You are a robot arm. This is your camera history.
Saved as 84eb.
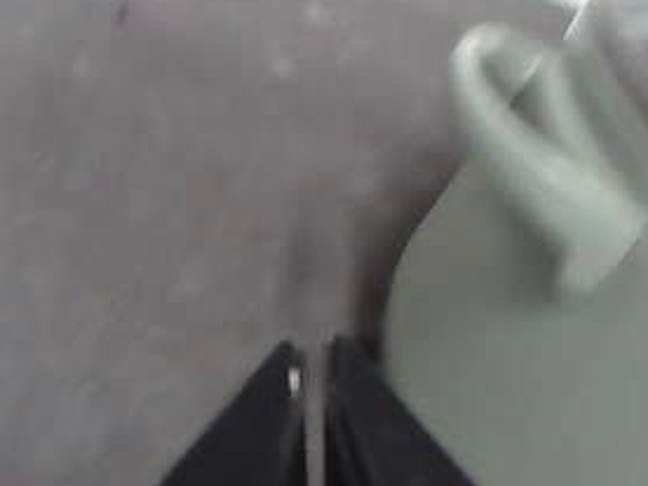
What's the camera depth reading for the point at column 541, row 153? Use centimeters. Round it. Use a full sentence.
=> From the viewpoint of this photo, the point at column 541, row 153 is 23 cm away.
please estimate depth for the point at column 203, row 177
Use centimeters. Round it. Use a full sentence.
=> Measured from the camera, the point at column 203, row 177 is 40 cm away.
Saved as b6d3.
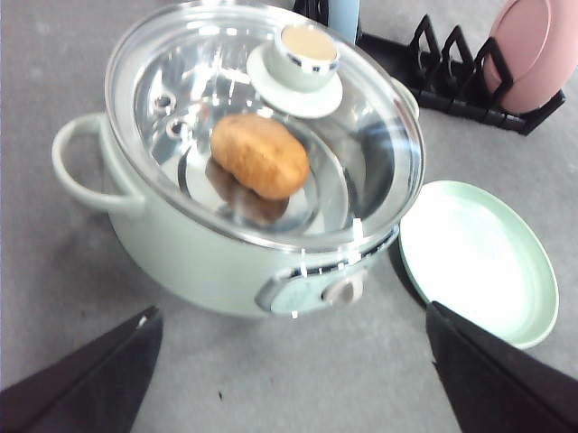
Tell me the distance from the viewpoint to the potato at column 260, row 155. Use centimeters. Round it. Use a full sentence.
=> The distance from the camera to the potato at column 260, row 155 is 34 cm.
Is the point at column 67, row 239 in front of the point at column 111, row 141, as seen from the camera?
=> nope
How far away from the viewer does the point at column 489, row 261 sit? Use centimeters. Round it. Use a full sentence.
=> Judging by eye, the point at column 489, row 261 is 50 cm from the camera.
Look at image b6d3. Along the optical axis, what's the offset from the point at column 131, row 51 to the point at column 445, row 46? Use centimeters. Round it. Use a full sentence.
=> The depth offset of the point at column 445, row 46 relative to the point at column 131, row 51 is 36 cm.
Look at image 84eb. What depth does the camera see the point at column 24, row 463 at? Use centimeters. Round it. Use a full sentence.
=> The camera sees the point at column 24, row 463 at a depth of 27 cm.
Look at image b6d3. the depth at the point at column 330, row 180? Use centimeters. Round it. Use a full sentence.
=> The camera sees the point at column 330, row 180 at a depth of 42 cm.
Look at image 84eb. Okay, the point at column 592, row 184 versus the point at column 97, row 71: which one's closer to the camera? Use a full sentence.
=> The point at column 592, row 184 and the point at column 97, row 71 differ in depth, and the closer of them is the point at column 592, row 184.
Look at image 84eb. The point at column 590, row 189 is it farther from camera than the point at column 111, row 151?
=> nope
